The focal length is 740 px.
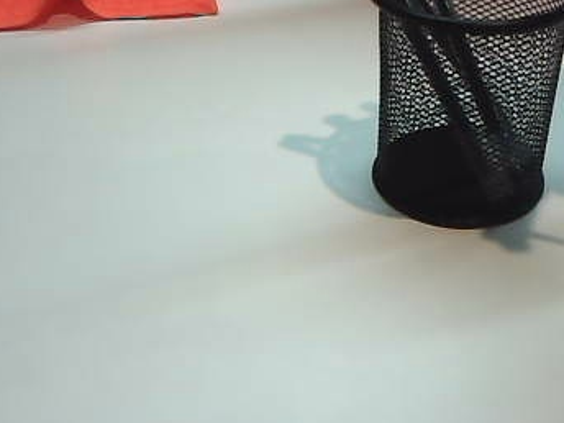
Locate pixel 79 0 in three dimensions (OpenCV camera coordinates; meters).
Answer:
(-0.136, -0.144, 0.526)

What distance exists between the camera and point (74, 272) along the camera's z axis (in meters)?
0.318

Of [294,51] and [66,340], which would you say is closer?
[66,340]

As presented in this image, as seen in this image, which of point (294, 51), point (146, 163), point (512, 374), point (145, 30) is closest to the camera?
point (512, 374)

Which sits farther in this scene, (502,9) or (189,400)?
(502,9)

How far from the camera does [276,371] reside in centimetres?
26.7

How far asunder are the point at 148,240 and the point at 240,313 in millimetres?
64

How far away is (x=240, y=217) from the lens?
339 mm

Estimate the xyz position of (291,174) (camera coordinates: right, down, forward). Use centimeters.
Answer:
(0.4, -1.8, 36.3)

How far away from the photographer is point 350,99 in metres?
0.419

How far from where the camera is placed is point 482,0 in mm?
318

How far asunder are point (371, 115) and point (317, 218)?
94mm

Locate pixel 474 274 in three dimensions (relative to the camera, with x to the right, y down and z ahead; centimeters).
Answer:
(7.9, 2.6, 29.8)

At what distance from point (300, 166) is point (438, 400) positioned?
0.500 ft

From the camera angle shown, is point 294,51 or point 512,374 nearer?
point 512,374

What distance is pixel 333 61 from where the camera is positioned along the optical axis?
456 mm

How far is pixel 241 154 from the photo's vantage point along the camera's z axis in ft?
1.244

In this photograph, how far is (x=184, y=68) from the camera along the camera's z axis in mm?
460

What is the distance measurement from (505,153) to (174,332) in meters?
0.153

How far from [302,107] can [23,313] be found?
0.185 metres

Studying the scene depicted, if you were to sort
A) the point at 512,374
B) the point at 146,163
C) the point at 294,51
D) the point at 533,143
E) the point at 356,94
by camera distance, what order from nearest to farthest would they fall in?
1. the point at 512,374
2. the point at 533,143
3. the point at 146,163
4. the point at 356,94
5. the point at 294,51

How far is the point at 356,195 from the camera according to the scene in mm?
346

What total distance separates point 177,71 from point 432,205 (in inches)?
7.96
